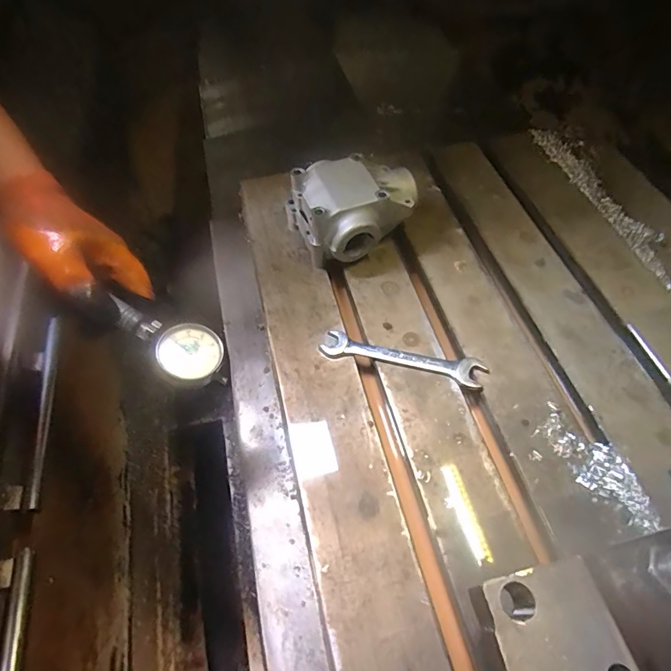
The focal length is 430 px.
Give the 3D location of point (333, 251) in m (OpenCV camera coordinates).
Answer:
(-0.003, -0.103, 0.522)

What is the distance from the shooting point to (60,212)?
360 mm

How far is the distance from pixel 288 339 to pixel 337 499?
0.614 feet

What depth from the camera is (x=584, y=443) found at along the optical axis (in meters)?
0.418

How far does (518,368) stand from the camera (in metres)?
0.468

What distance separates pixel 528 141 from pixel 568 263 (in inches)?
10.66

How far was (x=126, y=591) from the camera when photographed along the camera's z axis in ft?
2.584

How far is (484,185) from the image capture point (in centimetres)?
64.6

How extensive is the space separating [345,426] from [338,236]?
8.85 inches

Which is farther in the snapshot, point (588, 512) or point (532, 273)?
point (532, 273)

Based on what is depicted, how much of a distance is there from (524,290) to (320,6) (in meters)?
1.194

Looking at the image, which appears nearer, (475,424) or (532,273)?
(475,424)

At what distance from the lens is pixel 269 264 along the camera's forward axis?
56.6cm

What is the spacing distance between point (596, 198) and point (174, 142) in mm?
1223

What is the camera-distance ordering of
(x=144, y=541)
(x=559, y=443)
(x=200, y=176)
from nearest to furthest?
(x=559, y=443) < (x=144, y=541) < (x=200, y=176)

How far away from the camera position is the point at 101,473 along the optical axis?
836 millimetres

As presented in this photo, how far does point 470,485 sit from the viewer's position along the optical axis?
40.4cm

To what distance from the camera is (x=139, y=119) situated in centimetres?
132.0

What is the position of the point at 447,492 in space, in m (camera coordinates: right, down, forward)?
(0.104, 0.146, 0.399)

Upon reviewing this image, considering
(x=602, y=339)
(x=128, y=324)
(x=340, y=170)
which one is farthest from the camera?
(x=340, y=170)

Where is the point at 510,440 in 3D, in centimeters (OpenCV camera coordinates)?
(17.4, 10.4, 42.5)

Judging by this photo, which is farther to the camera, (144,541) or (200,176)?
(200,176)

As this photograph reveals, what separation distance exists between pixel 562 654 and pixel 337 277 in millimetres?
437
